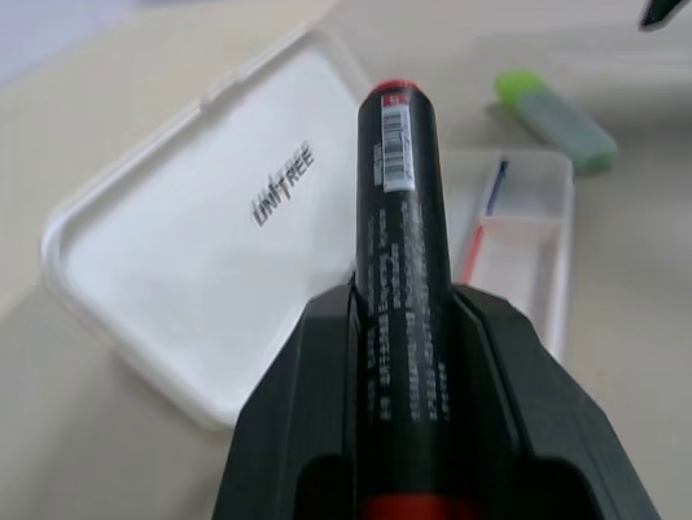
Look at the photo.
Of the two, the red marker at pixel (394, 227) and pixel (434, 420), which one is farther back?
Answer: red marker at pixel (394, 227)
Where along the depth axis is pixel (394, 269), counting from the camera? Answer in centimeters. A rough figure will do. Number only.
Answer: 9
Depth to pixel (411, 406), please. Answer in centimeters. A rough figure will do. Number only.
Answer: 7
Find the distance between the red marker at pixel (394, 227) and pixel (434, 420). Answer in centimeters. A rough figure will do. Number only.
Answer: 4
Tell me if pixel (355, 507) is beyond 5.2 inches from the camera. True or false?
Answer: False.
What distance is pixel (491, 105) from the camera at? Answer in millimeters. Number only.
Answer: 340
